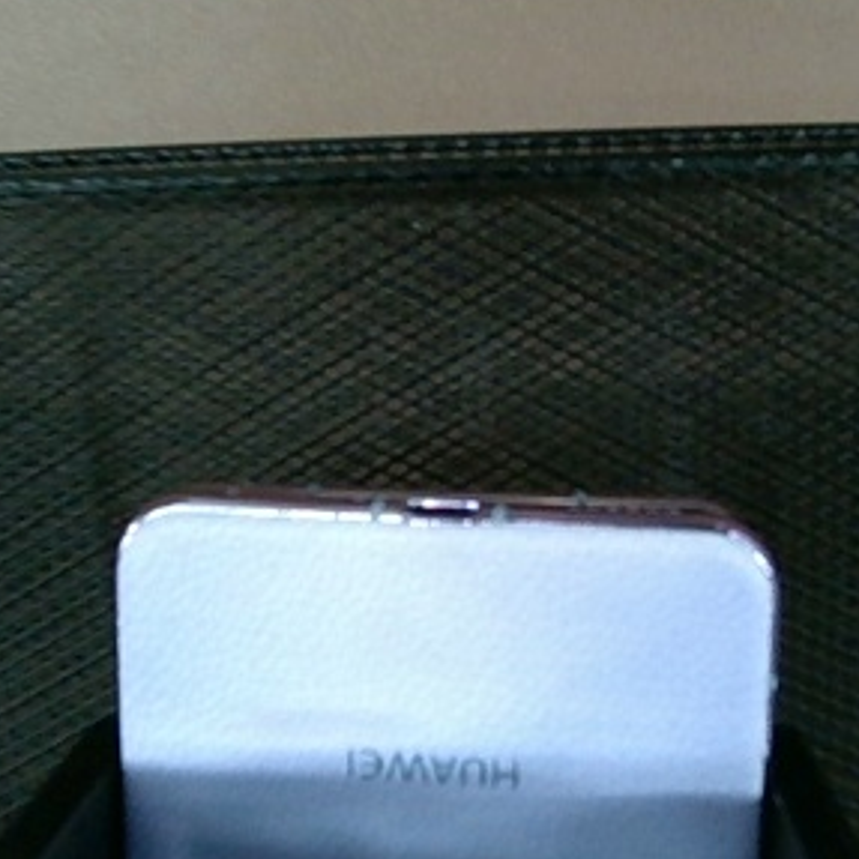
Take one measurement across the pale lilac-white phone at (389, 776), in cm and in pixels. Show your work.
Actual size ≈ 7.6 cm
Edge pixels: (121, 776), (767, 776)
Size in pixels = 767 − 121 = 646 px
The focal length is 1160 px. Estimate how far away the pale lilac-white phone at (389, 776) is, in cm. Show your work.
Distance from the camera = focal length × actual size / size in pixels = 1160 × 7.6 / 646 = 13.6 cm
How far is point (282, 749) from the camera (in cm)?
13.7
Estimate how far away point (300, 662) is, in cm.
13.5
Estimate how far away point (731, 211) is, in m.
0.230
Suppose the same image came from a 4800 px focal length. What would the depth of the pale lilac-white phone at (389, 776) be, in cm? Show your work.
Distance from the camera = focal length × actual size / size in pixels = 4800 × 7.6 / 646 = 56.5 cm
